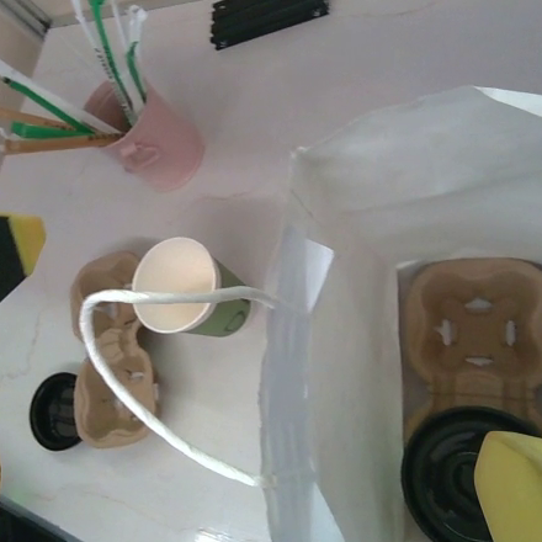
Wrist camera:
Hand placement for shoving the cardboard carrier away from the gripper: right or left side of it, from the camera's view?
left
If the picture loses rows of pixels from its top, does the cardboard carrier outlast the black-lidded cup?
no
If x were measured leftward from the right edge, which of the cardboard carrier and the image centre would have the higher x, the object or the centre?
the centre
